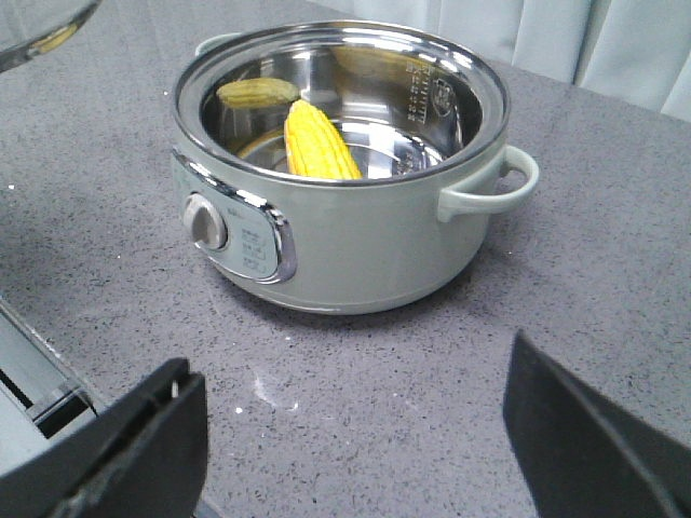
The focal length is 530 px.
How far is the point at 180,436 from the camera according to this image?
102mm

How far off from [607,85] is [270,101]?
0.447 metres

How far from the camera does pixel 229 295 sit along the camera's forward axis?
41.8 cm

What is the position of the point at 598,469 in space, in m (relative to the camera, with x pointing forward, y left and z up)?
(0.077, -0.037, -0.032)

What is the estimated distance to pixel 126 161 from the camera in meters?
0.550

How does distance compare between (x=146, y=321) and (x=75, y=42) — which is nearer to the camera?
(x=146, y=321)

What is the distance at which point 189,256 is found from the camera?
450 millimetres

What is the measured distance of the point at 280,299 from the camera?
0.370 meters

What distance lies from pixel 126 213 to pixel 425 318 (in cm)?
28.7

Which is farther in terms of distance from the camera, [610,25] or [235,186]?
[610,25]

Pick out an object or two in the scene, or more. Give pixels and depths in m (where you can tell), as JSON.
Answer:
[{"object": "pot", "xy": [355, 249], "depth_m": 0.331}, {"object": "glass lid", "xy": [42, 26]}, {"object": "yellow corn", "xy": [319, 141], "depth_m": 0.410}]

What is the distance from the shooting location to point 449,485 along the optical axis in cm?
31.3

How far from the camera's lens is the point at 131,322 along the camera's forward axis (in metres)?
0.397

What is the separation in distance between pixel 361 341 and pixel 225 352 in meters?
0.097

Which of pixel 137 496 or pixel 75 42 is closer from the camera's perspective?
pixel 137 496

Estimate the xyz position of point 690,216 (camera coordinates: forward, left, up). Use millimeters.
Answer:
(500, -325, 28)

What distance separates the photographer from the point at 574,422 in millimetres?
85

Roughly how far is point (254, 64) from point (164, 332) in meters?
0.227
